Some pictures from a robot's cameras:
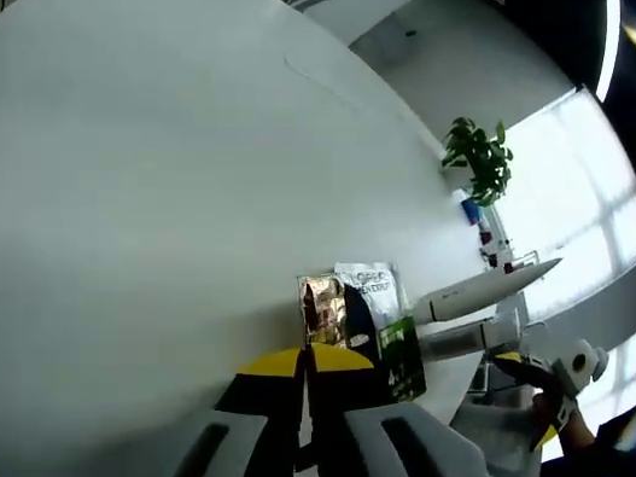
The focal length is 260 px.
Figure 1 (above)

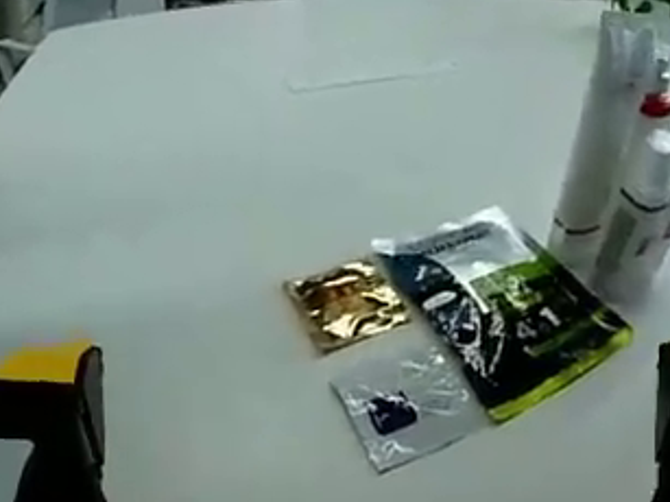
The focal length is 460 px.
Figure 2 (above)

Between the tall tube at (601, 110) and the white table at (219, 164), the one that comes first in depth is the tall tube.
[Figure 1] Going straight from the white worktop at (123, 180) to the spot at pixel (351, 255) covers 19.6 centimeters.
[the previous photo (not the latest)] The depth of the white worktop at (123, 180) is 11.1 centimeters.
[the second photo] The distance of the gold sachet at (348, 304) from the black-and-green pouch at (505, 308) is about 10.2 centimeters.
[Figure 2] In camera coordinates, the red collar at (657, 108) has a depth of 24.3 centimeters.
